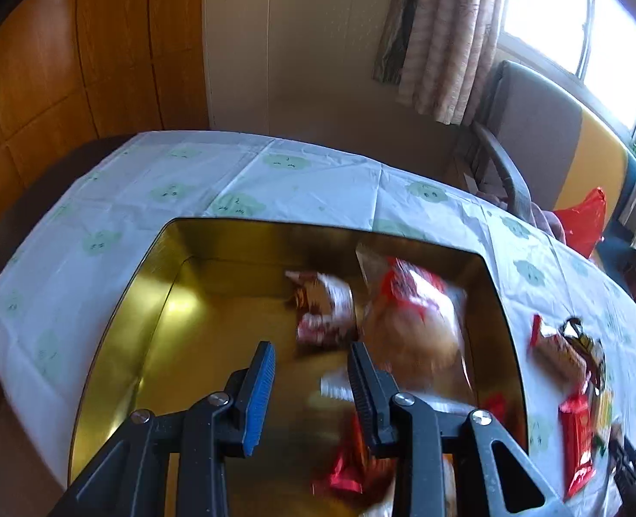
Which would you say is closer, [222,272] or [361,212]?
[222,272]

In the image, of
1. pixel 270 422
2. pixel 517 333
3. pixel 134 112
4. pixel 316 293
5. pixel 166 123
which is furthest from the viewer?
pixel 166 123

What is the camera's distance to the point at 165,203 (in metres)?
0.295

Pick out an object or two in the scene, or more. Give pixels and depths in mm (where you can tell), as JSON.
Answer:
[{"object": "red-and-clear bag", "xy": [411, 317]}, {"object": "pale floral snack packet", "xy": [325, 309], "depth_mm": 180}, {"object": "red wrapper", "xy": [346, 473], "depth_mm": 119}, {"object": "open gold box", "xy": [316, 232], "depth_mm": 208}]

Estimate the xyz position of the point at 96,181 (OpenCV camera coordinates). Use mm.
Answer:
(-401, -152, 343)

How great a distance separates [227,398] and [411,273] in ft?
0.475

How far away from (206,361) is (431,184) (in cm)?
37.4

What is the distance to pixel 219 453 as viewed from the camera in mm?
53

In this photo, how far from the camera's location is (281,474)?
0.421ft

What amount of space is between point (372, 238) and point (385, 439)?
162mm

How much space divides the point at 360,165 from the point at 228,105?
4.475 feet

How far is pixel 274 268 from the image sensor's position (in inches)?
9.28

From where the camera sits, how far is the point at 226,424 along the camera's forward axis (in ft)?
0.215

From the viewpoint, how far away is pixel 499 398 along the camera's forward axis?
13.3 cm

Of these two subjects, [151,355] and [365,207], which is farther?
[365,207]

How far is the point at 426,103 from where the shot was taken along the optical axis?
0.791 metres

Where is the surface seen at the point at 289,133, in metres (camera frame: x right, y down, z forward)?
(-0.155, -0.699, 1.365)

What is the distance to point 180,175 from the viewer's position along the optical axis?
0.339m
